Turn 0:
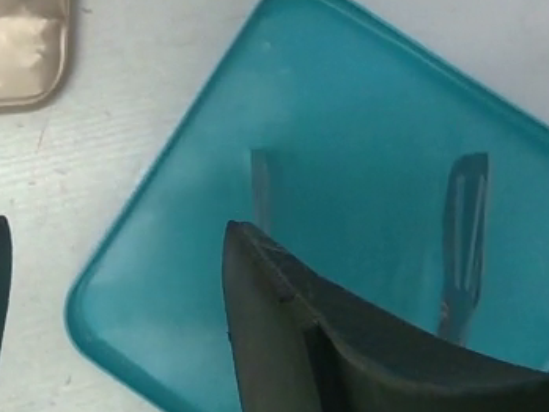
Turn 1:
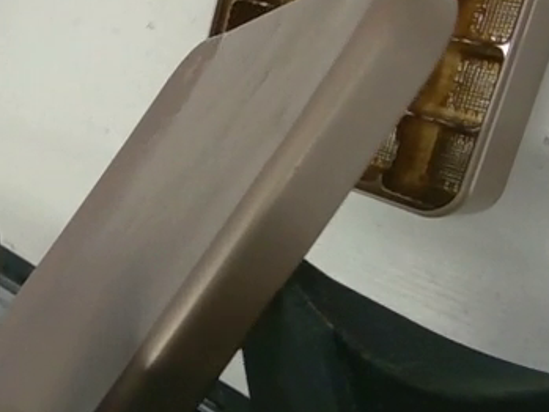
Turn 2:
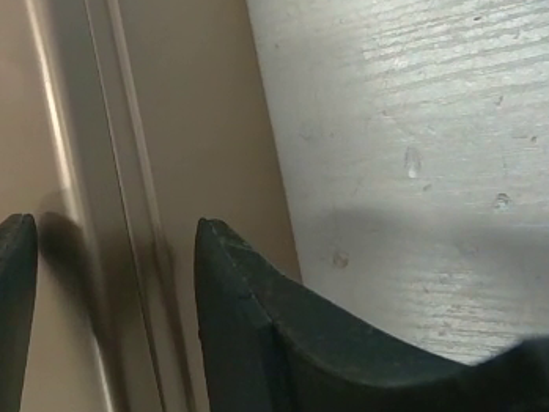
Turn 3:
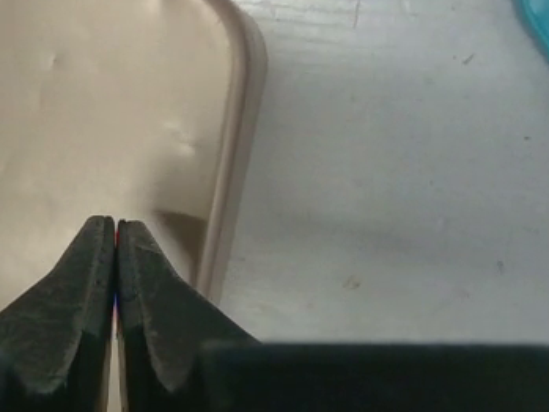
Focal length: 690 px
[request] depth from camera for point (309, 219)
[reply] 230 mm
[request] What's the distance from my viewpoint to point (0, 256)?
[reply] 170 mm
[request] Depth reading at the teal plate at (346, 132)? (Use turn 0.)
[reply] 299 mm
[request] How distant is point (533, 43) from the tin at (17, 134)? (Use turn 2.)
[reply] 111 mm
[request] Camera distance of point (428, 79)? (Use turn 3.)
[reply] 220 mm
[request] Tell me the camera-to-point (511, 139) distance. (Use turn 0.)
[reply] 308 mm
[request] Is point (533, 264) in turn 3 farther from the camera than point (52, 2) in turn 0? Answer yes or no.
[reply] no
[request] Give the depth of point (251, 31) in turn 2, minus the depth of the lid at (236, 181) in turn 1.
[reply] 73 mm
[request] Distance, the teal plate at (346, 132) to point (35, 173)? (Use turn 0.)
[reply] 135 mm
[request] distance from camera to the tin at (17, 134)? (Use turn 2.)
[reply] 142 mm
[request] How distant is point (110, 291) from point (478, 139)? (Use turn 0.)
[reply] 167 mm
